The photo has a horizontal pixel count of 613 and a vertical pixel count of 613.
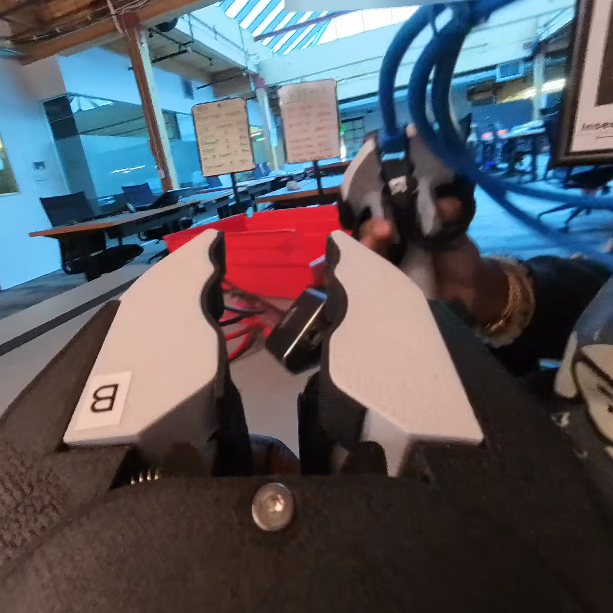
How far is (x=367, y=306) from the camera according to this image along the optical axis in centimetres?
9.2

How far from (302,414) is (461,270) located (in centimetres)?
15.2

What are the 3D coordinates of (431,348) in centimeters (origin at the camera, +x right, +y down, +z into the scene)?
(2.7, 0.8, 8.3)

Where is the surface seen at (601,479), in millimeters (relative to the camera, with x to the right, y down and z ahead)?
(140, 80, 198)

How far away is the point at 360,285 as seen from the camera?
9.9 cm

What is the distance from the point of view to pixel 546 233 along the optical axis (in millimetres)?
175

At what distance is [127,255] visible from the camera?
291.2cm

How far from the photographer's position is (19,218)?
4372 mm

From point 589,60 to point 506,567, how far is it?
0.772 metres

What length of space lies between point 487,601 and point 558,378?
26.9cm

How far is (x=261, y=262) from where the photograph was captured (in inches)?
19.85

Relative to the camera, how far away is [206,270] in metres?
0.100

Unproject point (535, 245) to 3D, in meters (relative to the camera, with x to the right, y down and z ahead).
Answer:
(1.858, -0.534, 3.072)

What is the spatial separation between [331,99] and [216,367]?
1626mm

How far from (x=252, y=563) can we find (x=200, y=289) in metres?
0.063

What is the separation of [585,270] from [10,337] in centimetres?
73.4

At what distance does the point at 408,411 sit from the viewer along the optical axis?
2.78 inches

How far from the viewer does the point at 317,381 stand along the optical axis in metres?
0.286
